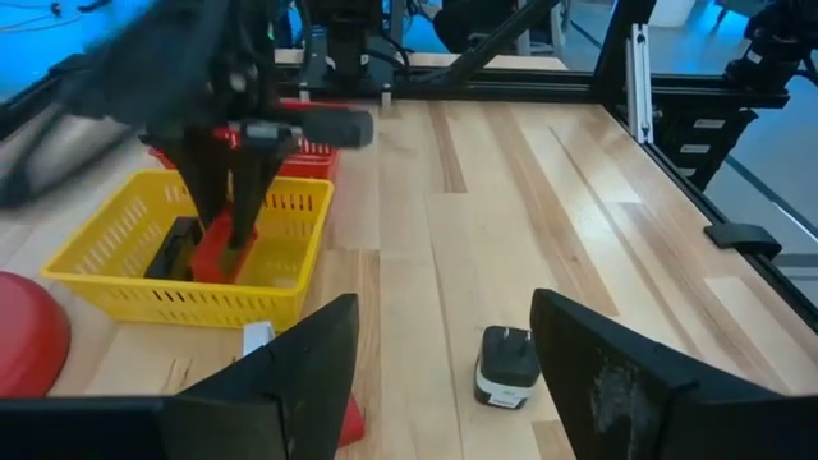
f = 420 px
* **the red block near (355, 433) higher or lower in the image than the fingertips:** lower
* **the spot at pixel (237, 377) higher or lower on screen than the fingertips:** lower
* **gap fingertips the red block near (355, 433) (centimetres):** 15.0
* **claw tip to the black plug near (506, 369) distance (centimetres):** 13.5
